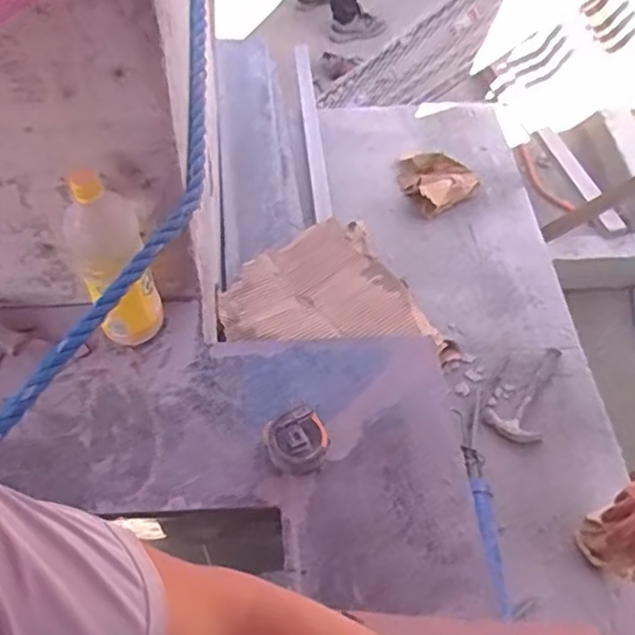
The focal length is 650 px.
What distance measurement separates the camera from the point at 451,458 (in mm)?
758

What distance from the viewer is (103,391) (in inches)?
32.09

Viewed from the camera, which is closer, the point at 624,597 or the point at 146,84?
the point at 146,84

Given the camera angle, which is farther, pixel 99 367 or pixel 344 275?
pixel 344 275

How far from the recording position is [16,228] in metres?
0.764

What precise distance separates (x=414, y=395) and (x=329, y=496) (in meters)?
0.166

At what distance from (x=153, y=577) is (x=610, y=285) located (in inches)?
96.71

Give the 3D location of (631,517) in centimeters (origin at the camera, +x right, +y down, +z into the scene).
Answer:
(48.6, 31.7, 103.9)

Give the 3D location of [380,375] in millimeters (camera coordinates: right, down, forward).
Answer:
(78, 77, 830)

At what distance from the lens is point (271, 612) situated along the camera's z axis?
376 mm

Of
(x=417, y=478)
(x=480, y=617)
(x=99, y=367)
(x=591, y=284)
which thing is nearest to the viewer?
(x=480, y=617)

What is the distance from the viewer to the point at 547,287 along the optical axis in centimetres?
153.8

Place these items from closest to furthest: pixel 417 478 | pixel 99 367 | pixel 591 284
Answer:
pixel 417 478, pixel 99 367, pixel 591 284

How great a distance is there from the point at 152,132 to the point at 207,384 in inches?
12.50

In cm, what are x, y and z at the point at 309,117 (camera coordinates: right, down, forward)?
(-3.1, -55.3, 187.5)

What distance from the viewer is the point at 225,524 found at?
780 mm

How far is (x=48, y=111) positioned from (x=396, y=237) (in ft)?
3.443

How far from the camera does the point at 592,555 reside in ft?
3.791

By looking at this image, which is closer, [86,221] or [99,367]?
[86,221]

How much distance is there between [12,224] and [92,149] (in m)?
0.162

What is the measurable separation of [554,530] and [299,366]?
0.664 metres

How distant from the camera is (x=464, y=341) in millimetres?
1419

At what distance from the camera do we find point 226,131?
5.562 feet
